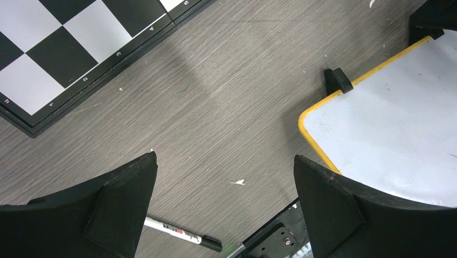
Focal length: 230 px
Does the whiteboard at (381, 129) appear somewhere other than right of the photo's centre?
no
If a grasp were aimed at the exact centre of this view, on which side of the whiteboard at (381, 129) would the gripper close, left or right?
left
